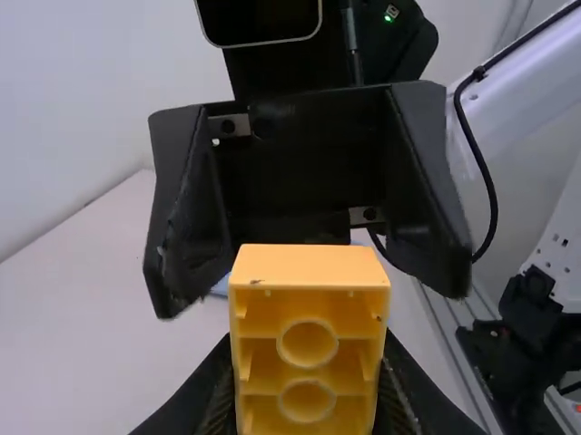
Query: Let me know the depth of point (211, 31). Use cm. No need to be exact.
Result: Its depth is about 13 cm.
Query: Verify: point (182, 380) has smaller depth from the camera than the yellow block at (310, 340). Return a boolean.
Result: False
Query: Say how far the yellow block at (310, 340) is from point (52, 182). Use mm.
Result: About 684 mm.
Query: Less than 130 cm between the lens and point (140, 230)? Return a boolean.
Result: True
